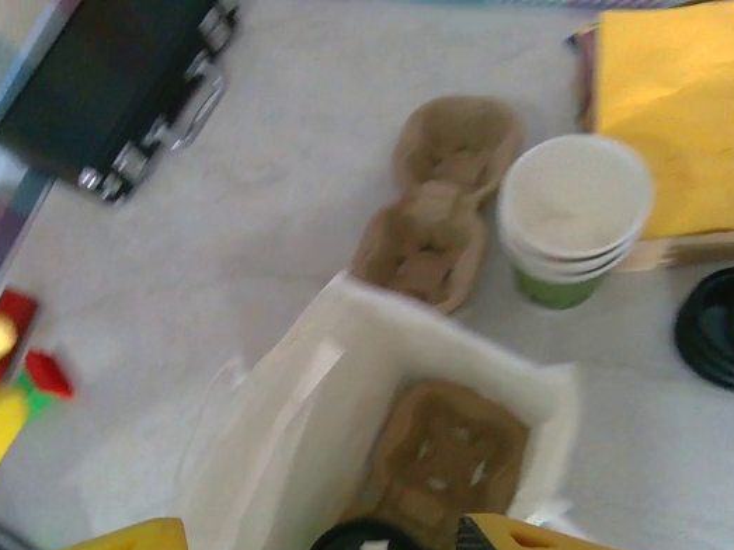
If the image gets a direction arrow showing which way the gripper must move to reach the brown cup carrier at [446, 456], does it point right or left?

Right.

Taking leftward in the camera view as positive, is the sideways position of the brown cup carrier at [446, 456] minus that of the gripper negative or positive?

Negative.

